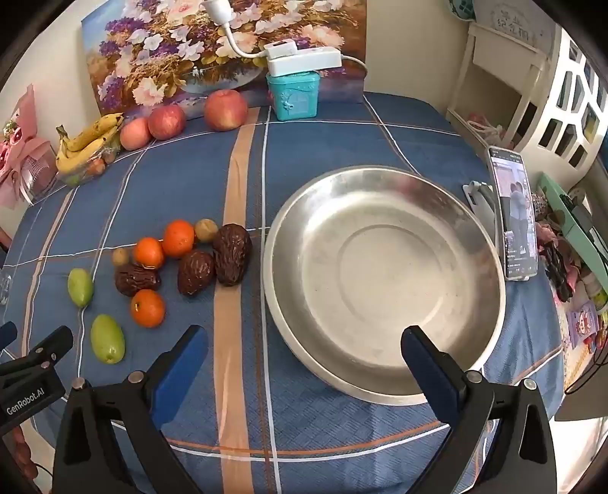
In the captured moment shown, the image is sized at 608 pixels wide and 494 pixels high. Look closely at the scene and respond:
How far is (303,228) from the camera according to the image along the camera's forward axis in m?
0.217

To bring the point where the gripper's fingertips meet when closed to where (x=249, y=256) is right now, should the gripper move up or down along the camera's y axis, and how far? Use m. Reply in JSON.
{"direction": "up", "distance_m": 0.041}

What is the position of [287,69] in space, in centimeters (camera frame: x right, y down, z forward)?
(-2.4, -28.6, 26.1)

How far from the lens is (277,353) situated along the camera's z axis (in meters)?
0.174

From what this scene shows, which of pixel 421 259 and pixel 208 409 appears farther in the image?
pixel 421 259

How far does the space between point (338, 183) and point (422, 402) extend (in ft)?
0.686

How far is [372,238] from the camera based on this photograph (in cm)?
22.4

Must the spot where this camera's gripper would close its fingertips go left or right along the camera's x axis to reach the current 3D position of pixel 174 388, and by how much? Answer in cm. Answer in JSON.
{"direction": "left", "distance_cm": 4.9}

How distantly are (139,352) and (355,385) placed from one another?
0.193m

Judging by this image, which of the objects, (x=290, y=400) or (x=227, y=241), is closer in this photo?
(x=290, y=400)

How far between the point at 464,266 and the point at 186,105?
0.527 metres

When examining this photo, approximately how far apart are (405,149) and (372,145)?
0.176ft

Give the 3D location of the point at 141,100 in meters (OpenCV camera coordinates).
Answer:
(-0.330, -0.329, 0.304)

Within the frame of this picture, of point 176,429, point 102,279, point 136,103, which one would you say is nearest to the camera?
point 176,429

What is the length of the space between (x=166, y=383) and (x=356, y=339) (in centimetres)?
14.8

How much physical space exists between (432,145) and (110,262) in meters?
0.502

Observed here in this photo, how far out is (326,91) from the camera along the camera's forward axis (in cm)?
35.6

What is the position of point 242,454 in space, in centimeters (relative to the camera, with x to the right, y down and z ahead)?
(-4.7, 15.0, 13.0)

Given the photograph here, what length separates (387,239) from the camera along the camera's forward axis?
8.78 inches

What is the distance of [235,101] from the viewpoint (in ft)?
0.953

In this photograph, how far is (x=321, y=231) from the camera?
0.738 feet

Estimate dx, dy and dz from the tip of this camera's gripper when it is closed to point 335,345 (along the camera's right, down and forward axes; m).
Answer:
(0.025, 0.030, 0.046)

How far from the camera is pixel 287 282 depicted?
18.8cm

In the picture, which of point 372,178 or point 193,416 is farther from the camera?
point 372,178

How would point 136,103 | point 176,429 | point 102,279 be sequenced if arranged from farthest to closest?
point 136,103, point 102,279, point 176,429

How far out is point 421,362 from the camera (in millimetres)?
77

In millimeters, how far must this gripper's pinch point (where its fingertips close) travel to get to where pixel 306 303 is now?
63
